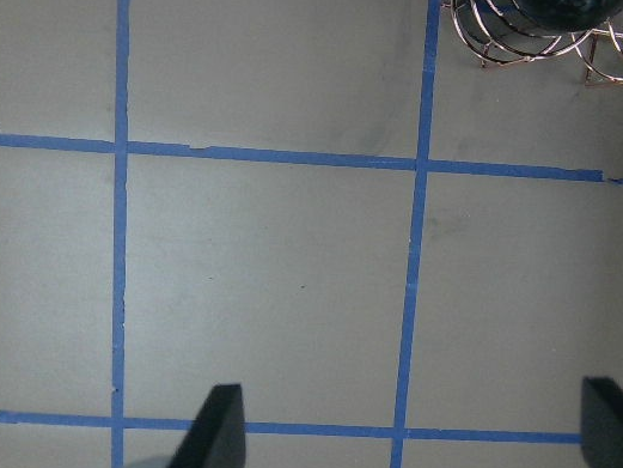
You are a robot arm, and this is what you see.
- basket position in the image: (612, 35)
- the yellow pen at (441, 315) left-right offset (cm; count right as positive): Can't see any yellow pen
